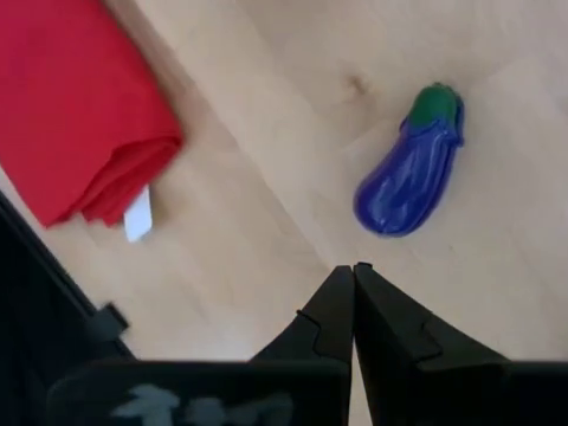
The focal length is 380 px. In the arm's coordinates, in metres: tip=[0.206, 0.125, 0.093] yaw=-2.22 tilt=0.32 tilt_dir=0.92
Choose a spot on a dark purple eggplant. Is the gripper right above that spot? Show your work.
Dark purple eggplant: pixel (412, 178)
Going straight down, the gripper lands at: (385, 203)
Error right in the picture ~ 0.011 m
Error up in the picture ~ 0.012 m
Picture right, in the arm's axes = (cos(yaw), sin(yaw)) = (cos(-2.22), sin(-2.22)) = (-0.605, -0.797)
Picture up, in the arm's axes = (-sin(yaw), cos(yaw)) = (0.797, -0.605)
Move = error right * picture right + error up * picture up = 0.011 * (-0.605, -0.797) + 0.012 * (0.797, -0.605) = (0.003, -0.016) m
Goal = tip + move = (0.206, 0.125) + (0.003, -0.016) = (0.209, 0.109) m
Length of the move = sqrt(0.003**2 + (-0.016)**2) = 0.016 m
Lined up (within 0.02 m)? 0.016 < 0.02, so yes
